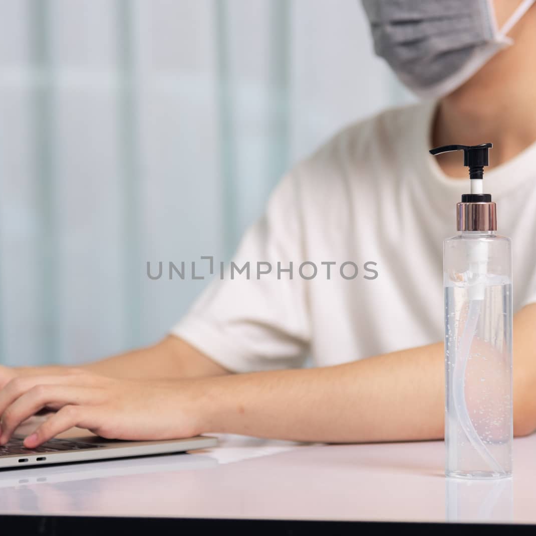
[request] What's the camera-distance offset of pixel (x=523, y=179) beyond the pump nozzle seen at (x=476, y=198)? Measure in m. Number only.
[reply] 0.488
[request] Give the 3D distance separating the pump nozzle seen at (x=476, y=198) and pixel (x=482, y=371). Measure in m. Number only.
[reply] 0.115
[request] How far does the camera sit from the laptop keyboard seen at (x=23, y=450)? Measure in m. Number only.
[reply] 0.930
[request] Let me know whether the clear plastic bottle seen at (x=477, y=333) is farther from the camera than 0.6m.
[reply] yes
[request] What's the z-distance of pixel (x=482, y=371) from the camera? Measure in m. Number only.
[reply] 0.830
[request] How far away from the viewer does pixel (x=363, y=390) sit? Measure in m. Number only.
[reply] 0.999
